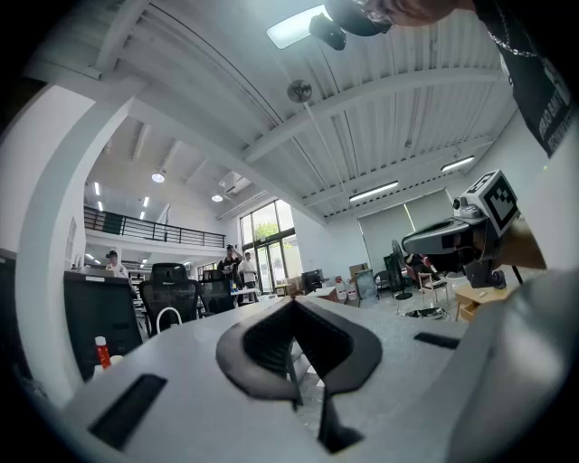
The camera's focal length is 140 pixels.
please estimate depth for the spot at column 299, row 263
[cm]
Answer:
568 centimetres
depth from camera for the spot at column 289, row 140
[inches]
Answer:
66 inches
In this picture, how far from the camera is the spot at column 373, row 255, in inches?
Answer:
165 inches
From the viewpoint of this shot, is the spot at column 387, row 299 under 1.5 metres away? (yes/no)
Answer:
no
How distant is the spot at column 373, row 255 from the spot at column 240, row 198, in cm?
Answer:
667 centimetres
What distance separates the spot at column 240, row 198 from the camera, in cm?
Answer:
699 centimetres
